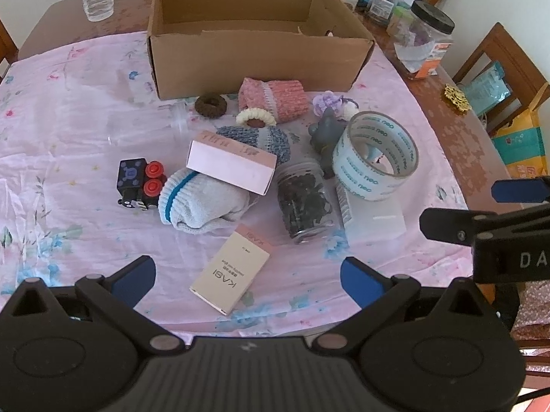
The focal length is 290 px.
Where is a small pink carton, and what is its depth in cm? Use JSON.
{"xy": [235, 163], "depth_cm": 25.3}
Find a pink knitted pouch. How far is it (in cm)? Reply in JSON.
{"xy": [284, 99], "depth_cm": 33.9}
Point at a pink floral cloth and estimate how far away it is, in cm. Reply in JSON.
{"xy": [38, 209], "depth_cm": 26.7}
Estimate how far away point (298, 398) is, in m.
0.043
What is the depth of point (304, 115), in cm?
37.3
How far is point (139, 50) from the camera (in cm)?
41.1
